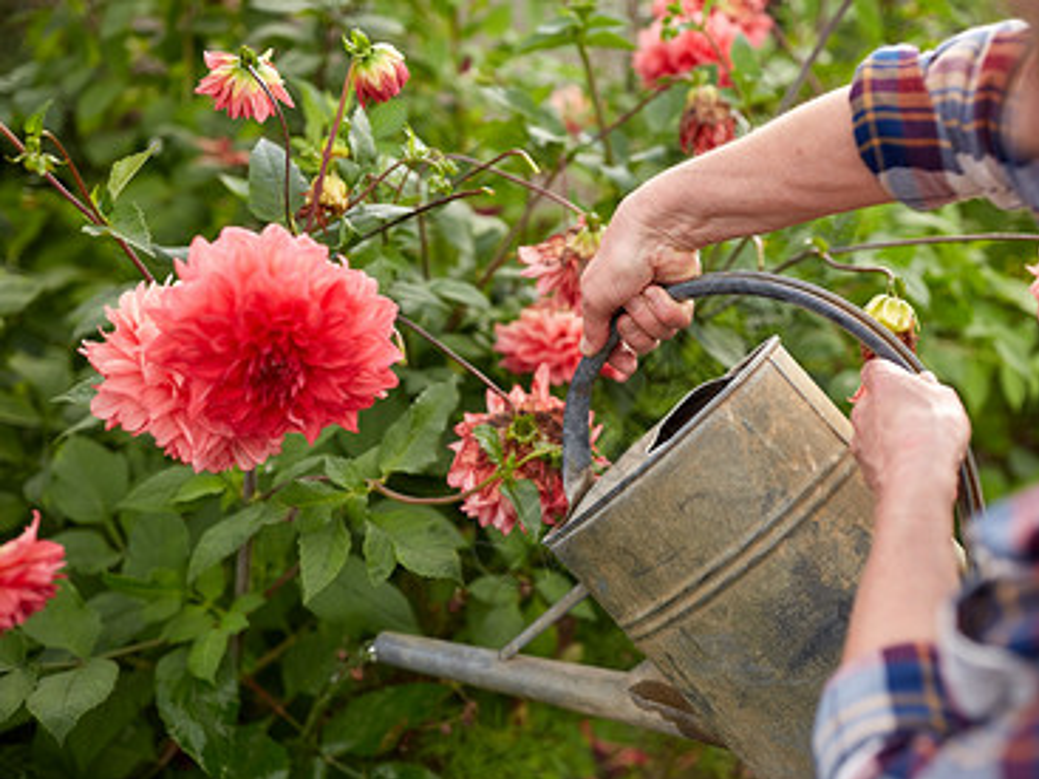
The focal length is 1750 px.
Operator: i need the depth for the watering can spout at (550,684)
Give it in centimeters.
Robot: 119.4 centimeters
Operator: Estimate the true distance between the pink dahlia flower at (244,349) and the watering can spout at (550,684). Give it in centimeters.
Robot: 32.0 centimeters
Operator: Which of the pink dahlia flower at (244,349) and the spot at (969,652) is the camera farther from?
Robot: the pink dahlia flower at (244,349)
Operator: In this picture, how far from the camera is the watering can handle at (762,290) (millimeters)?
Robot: 1051 millimeters
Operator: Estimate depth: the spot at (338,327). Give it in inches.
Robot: 41.8 inches
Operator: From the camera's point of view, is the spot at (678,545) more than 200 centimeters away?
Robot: no
